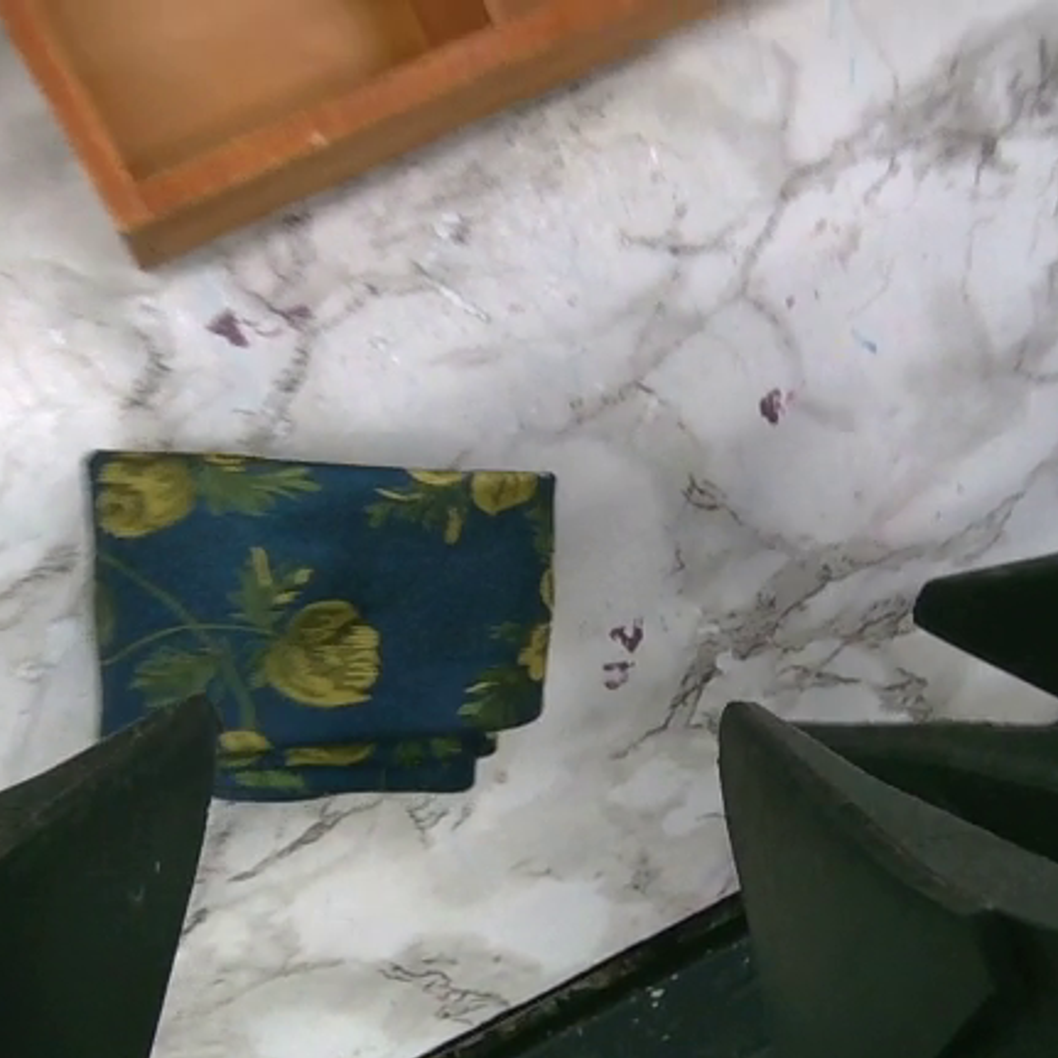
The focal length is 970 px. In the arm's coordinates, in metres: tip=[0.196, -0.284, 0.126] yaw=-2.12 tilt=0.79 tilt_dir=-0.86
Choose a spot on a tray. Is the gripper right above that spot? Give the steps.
Tray: pixel (209, 111)
Spot straight below the gripper: (396, 656)
Gap right in the picture ≈ -0.032 m
Gap up in the picture ≈ 0.122 m
Picture right, in the arm's axes = (cos(yaw), sin(yaw)) = (cos(-2.12), sin(-2.12)) = (-0.522, -0.853)
Picture up, in the arm's axes = (-sin(yaw), cos(yaw)) = (0.853, -0.522)
Move = gap right × picture right + gap up × picture up = -0.032 × (-0.522, -0.853) + 0.122 × (0.853, -0.522) = (0.121, -0.036) m
Goal = tip + move = (0.196, -0.284) + (0.121, -0.036) = (0.317, -0.320) m
Length of the move = √(0.121² + (-0.036)²) = 0.126 m
Lined up (within 0.02 m)? 0.126 ≥ 0.02, so no
